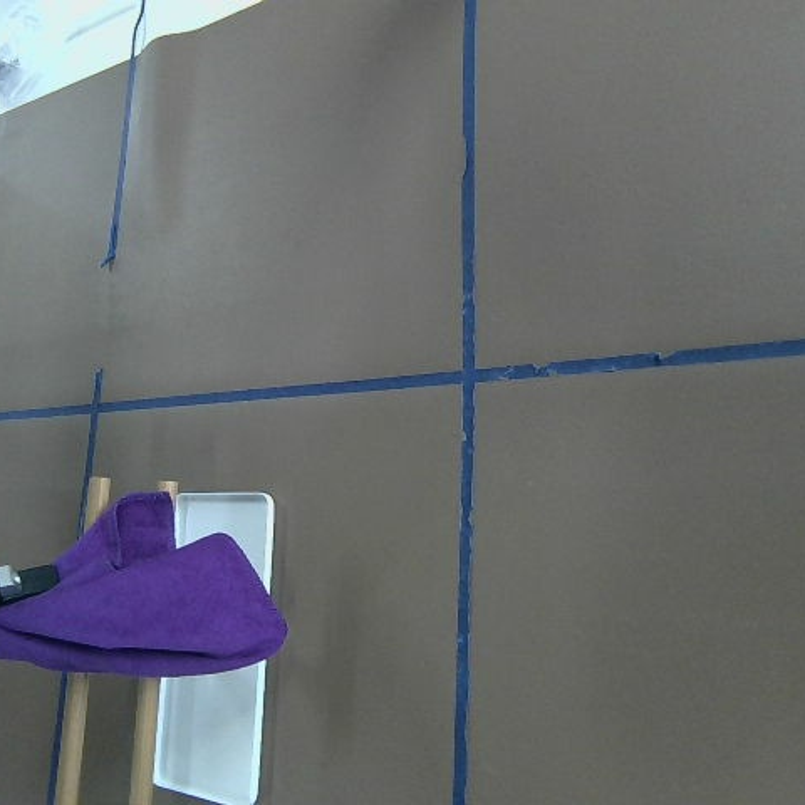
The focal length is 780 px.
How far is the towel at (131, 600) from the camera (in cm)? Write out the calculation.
Real span ~ 12.7 cm
Endpoints: (131, 495), (131, 675)
Span in the image = 675 - 495 = 180 px
Distance = focal length * real span / span in the image = 780 * 12.7 / 180 = 55.0 cm
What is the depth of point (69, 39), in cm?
112.9
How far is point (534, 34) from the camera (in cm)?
59.7
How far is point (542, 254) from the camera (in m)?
0.56
